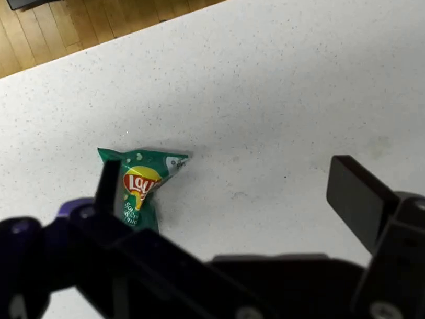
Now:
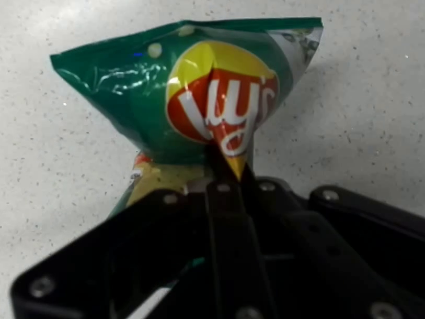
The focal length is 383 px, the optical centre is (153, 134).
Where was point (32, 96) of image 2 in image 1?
[76, 137]
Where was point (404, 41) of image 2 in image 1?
[266, 104]
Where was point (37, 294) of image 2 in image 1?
on the gripper
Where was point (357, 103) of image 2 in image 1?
[245, 134]
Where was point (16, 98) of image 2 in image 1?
[68, 139]
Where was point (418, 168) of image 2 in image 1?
[274, 163]
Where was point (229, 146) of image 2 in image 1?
moved
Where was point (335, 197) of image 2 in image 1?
on the gripper
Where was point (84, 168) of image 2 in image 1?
hidden
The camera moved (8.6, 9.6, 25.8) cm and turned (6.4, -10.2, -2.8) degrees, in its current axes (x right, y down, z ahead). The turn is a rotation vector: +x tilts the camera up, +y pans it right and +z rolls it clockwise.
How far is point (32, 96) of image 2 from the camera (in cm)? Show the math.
Match in image 1: (76, 137)
Lens distortion: small
With the camera's turn undone = (76, 137) rotated by (-6.4, 10.2, 2.8) degrees = (144, 178)
Parallax in x = 144 - 32 = 112 px
Pixels from centre = 144 - 153 = -9 px
Depth = (focal length * move right - pixels from centre * move ahead) / parallax = (383 * 8.6 - (-9) * 25.8) / 112 = (3293.8 - (-232.2)) / 112 = 3526 / 112 = 31.5 cm
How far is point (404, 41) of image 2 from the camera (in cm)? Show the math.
Match in image 1: (266, 104)
Lens distortion: small
With the camera's turn undone = (266, 104) rotated by (-6.4, 10.2, 2.8) degrees = (345, 154)
Parallax in y = 154 - 41 = 113 px
Pixels from centre = 154 - 134 = 20 px
Depth = (focal length * move down - pixels from centre * move ahead) / parallax = (383 * 9.6 - 20 * 25.8) / 113 = (3676.8 - 516) / 113 = 3160.8 / 113 = 28.0 cm
